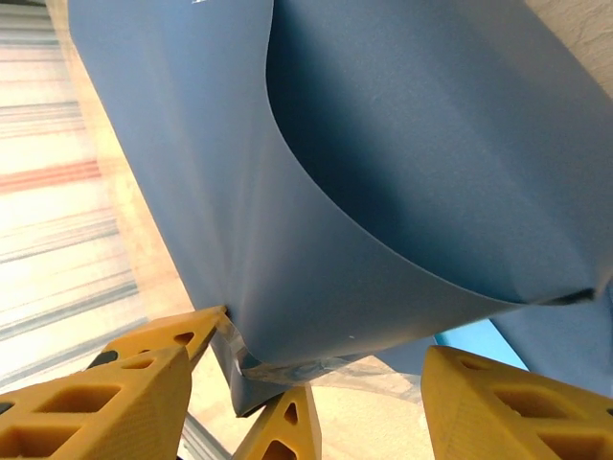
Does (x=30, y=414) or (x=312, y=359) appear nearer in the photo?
(x=30, y=414)

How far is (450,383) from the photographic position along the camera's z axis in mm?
78

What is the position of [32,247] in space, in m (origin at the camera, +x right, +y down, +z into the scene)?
(-0.439, 0.032, 0.603)

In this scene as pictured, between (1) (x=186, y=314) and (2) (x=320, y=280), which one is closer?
(2) (x=320, y=280)

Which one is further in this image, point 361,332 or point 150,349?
point 150,349

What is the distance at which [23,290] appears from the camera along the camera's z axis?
0.59m

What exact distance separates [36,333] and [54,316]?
1.34 inches

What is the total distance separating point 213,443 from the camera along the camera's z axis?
0.55m

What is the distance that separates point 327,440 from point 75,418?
0.24 meters

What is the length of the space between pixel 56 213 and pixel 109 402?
0.68 m

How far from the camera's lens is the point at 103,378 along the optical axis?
74 mm

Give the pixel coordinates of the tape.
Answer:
[383, 369]

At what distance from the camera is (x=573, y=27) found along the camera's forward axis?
96 millimetres

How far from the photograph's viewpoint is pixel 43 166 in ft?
2.01

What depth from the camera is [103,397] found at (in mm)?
73

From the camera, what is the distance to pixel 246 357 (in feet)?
0.43

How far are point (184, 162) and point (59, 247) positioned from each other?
618 millimetres

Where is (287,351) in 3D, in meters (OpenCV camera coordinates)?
(-0.005, 0.038, 0.117)
